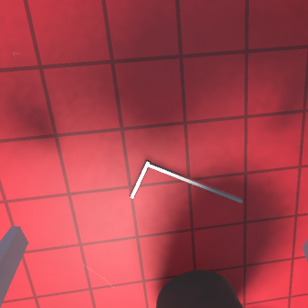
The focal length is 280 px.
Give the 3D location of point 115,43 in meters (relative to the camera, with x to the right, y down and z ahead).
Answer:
(-0.017, -0.051, 0.130)

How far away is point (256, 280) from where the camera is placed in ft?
0.587

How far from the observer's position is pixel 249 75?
13.6 cm

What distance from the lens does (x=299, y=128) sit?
0.480 ft

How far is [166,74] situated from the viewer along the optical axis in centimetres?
13.5

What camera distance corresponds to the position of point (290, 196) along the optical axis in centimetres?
16.0

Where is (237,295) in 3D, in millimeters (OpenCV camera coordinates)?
(56, 94, 182)

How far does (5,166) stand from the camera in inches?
5.79

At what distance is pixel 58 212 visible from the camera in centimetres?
15.7

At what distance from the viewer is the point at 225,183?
15.5 cm

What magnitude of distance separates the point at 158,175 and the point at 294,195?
0.271 feet
